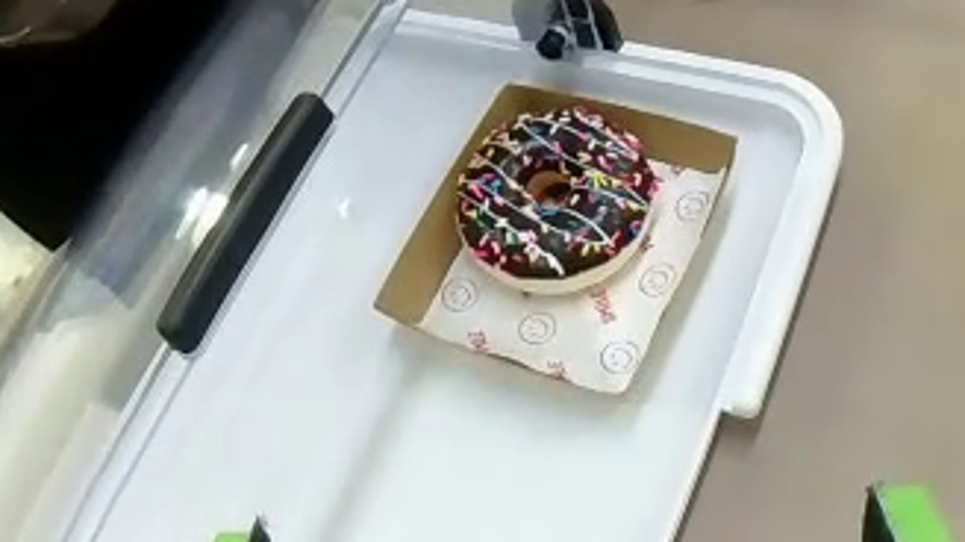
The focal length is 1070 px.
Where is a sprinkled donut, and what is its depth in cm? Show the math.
Pixel: (557, 189)
Opposite edges: (460, 198), (651, 198)
Apparent size = 651 - 460 = 191 px
True size ≈ 9.0 cm
Depth = focal length × true size / apparent size = 1070 × 9.0 / 191 = 50.4 cm
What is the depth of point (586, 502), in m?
0.446
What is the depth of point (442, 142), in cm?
56.5
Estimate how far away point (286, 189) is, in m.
0.332
